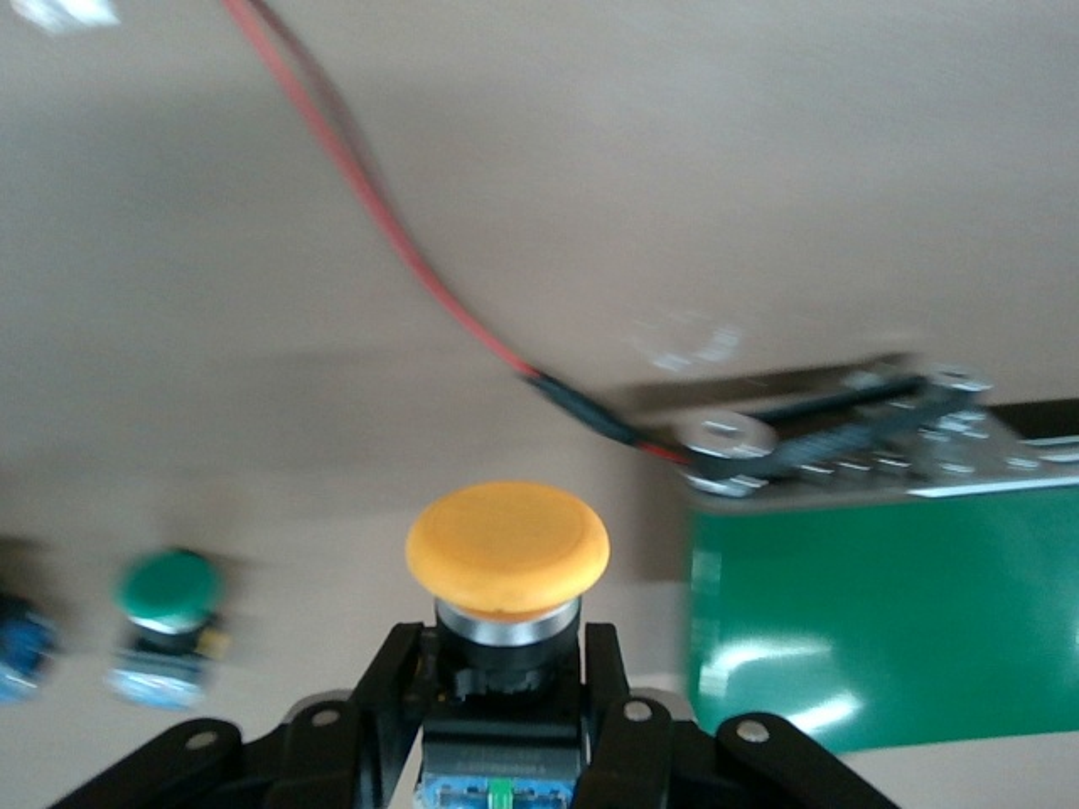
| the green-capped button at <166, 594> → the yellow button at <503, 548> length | 23.8 cm |
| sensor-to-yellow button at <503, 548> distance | 13.0 cm |
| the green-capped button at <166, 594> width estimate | 4.1 cm |
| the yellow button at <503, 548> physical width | 4.1 cm |
